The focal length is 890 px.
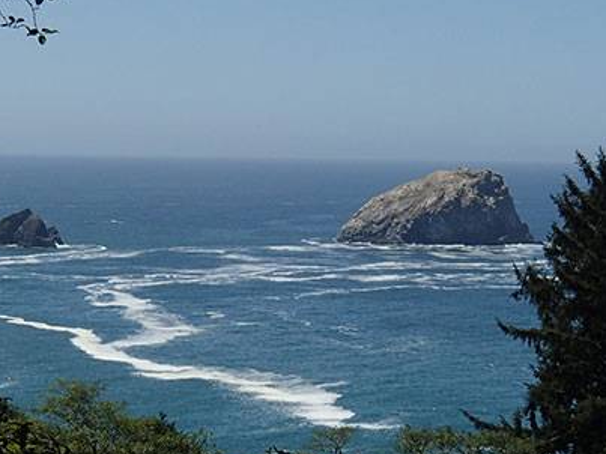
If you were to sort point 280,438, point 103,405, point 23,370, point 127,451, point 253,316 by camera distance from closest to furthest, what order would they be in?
point 127,451
point 103,405
point 280,438
point 23,370
point 253,316

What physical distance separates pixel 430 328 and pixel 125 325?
2032cm

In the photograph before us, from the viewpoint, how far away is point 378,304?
6848cm

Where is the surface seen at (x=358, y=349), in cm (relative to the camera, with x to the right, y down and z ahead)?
(336, 747, 5463)

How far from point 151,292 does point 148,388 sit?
2660 centimetres

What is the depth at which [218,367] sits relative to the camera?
160 ft

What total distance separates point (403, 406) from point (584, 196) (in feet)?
68.1

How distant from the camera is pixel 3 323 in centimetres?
5660

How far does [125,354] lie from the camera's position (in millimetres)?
51038

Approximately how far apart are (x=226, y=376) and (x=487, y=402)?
44.1 feet

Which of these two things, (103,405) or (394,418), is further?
(394,418)

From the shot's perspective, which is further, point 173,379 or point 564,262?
point 173,379

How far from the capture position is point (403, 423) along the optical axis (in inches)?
1576

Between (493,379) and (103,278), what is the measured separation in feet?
128

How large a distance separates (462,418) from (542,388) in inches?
698

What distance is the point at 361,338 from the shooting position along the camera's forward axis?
2255 inches

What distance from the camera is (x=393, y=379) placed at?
158ft

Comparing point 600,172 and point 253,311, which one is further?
point 253,311

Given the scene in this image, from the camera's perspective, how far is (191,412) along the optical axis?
1618 inches

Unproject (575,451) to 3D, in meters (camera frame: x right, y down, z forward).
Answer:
(6.95, 5.76, 23.30)

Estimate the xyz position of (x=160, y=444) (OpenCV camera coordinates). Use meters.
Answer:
(-3.39, 5.15, 21.00)

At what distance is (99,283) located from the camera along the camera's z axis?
73456 mm

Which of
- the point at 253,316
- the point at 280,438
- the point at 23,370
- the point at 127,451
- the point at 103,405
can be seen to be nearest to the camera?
the point at 127,451
